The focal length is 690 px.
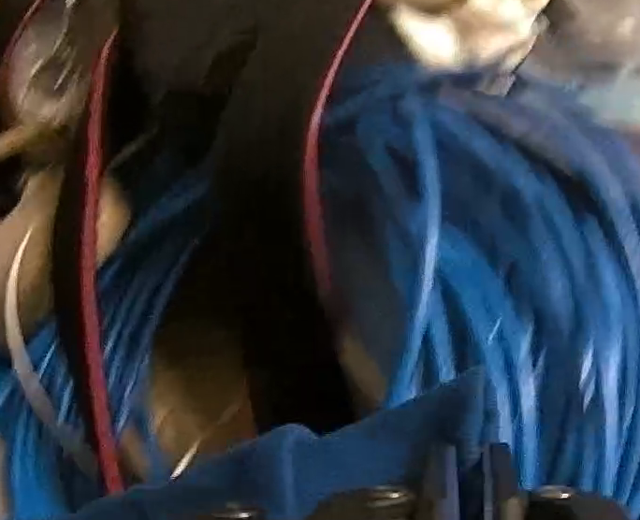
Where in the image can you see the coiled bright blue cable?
(514, 241)

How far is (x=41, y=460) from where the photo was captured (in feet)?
0.966

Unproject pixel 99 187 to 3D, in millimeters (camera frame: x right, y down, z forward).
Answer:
(-100, -33, 304)

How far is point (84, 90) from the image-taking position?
38.6 centimetres

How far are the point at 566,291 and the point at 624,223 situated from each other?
1.27 inches

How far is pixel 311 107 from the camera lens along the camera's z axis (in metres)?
0.268

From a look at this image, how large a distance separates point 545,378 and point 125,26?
28.2 cm

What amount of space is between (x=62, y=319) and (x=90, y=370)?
0.040 meters

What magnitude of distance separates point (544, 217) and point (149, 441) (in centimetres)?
20.3

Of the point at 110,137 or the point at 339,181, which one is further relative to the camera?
the point at 110,137

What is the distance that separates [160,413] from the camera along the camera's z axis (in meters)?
0.327

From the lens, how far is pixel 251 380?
0.897 ft

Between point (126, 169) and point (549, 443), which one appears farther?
point (126, 169)

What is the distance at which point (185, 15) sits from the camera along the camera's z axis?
0.352 m

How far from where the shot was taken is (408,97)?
26.6 centimetres

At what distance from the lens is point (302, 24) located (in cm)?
31.0

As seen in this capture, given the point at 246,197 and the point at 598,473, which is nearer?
the point at 598,473

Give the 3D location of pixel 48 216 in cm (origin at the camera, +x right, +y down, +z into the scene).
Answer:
(-14.2, -2.3, 34.4)
